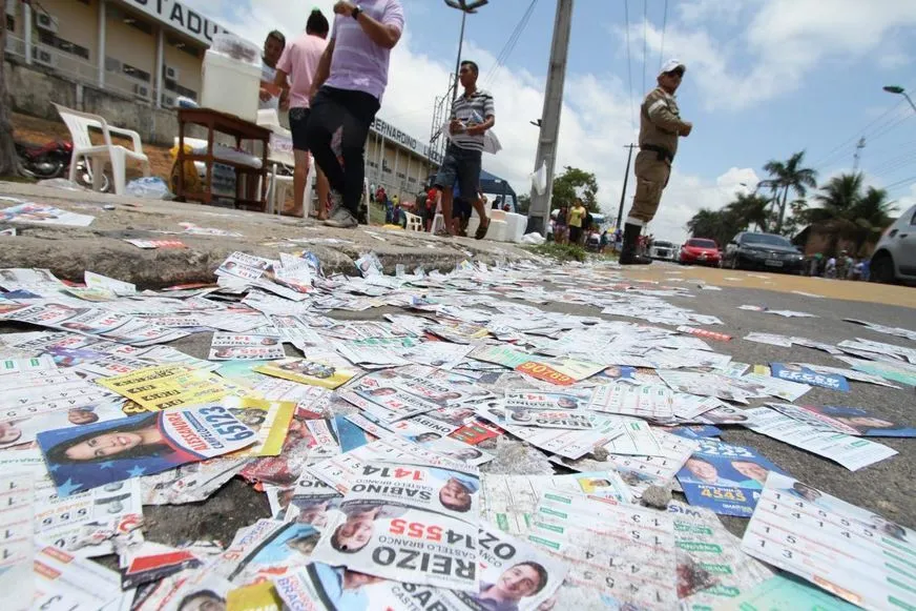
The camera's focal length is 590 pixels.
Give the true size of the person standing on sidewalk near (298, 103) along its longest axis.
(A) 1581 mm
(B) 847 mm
A
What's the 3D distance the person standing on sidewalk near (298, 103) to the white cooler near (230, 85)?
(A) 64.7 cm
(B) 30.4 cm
A
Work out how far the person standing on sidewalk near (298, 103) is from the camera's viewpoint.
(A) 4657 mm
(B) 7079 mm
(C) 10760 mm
A
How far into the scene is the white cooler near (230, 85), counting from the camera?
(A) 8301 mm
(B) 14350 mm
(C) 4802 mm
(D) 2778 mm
C
